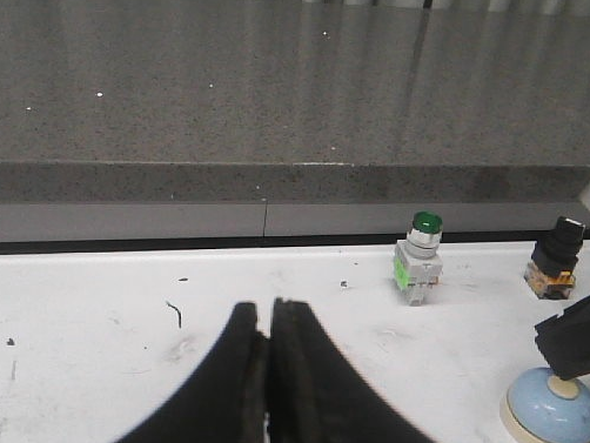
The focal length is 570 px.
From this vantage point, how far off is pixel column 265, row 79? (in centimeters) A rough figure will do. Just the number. 70
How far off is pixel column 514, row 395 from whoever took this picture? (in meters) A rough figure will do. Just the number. 0.41
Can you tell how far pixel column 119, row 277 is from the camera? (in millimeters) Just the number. 506
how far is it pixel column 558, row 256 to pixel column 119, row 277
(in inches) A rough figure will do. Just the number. 15
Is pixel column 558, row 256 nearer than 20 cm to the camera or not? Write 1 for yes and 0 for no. 0
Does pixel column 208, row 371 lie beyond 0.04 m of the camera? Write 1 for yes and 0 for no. 1
